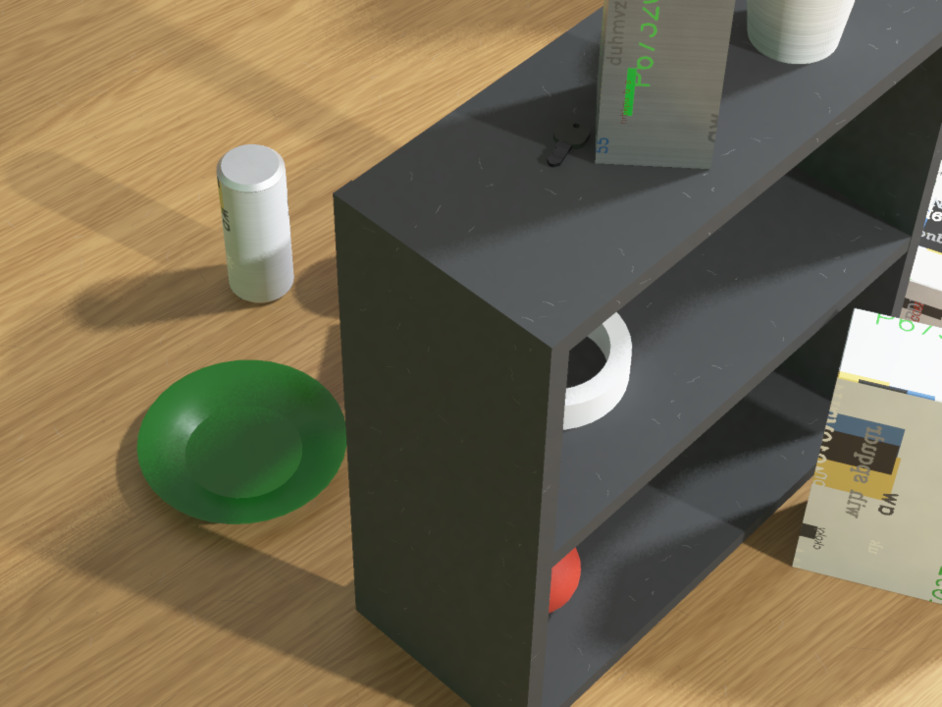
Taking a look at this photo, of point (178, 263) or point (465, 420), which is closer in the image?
point (465, 420)

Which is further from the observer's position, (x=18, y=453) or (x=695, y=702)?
(x=18, y=453)

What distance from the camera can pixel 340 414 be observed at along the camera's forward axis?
1.502 m

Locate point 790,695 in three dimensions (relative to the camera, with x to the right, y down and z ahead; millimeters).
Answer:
(223, 238, 1367)

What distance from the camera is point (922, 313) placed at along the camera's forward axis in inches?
60.14

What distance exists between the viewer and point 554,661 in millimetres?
1365

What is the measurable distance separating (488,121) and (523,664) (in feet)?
1.173

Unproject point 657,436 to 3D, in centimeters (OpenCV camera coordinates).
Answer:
(11.8, 5.2, 124.0)

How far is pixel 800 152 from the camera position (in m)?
1.129

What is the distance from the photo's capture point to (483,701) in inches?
52.70

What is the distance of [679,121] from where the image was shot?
1.083 meters

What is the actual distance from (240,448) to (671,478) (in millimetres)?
328

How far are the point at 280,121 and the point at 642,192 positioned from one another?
27.95 inches

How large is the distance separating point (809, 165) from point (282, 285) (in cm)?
44.7

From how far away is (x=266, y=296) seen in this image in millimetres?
1591

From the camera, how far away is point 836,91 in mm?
1154

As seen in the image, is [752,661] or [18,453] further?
[18,453]
